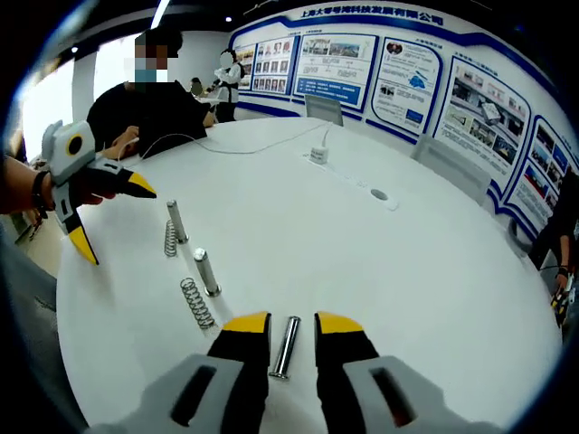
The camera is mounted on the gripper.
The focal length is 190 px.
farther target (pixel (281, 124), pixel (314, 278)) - pixel (281, 124)
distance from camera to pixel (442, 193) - 0.486 meters
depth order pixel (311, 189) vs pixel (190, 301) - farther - pixel (311, 189)
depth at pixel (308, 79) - 2.072 meters
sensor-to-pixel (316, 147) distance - 0.418 meters
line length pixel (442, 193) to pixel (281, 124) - 0.695 meters
